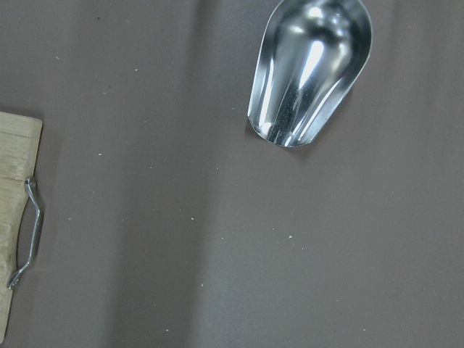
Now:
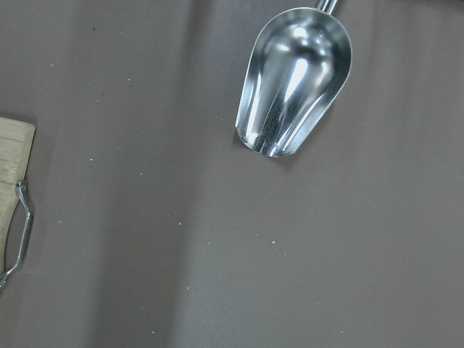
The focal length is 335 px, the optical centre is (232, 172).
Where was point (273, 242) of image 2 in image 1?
[290, 237]
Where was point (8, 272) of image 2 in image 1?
[20, 271]
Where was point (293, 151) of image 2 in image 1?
[310, 141]
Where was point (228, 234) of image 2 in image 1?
[242, 229]
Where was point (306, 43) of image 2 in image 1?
[322, 23]
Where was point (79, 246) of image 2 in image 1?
[90, 243]
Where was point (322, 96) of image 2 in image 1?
[340, 80]
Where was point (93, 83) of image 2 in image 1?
[99, 74]
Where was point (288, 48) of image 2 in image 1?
[302, 30]
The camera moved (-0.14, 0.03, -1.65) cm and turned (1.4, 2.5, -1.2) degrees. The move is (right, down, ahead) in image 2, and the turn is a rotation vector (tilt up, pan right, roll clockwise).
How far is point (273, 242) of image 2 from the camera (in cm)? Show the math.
In image 1: (290, 237)
Lens distortion: small
Without the rotation = (290, 237) rotated by (-1.4, -2.5, 1.2) degrees = (274, 246)
Shift in y = 246 - 242 = 4 px, too small to triangulate
Depth by eye ≈ 35.3 cm
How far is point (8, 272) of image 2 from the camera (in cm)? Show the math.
In image 1: (20, 271)
Lens distortion: small
Without the rotation = (20, 271) rotated by (-1.4, -2.5, 1.2) degrees = (-5, 278)
Shift in x = -5 - 8 = -13 px
Pixels from centre = -5 - 232 = -237 px
Depth = (focal length · move right - pixels from centre · move ahead) / shift = (335 · (-0.14) - (-237) · (-1.65)) / (-13) = (-46.9 - 391.05) / (-13) = -437.95 / (-13) = 33.7 cm
